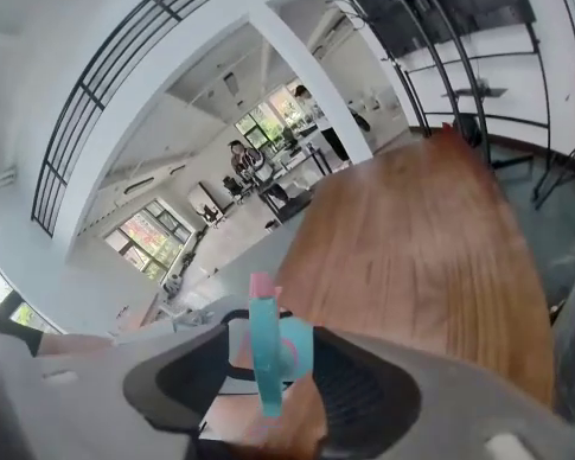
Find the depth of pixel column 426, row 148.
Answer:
About 0.51 meters
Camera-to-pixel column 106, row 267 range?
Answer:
About 2.81 meters
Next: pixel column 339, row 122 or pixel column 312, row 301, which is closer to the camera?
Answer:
Pixel column 312, row 301
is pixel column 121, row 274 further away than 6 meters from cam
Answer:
No
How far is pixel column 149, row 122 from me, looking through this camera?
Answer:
About 2.17 meters
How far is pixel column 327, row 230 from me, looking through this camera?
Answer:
About 0.54 meters
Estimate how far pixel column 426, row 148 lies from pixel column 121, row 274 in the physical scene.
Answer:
About 5.17 meters
